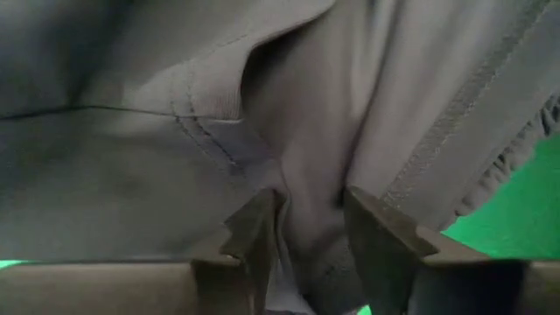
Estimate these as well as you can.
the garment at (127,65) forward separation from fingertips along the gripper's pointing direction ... 3 cm.
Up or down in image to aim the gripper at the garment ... Up.
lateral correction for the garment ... Left.
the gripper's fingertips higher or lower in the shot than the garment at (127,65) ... Lower.
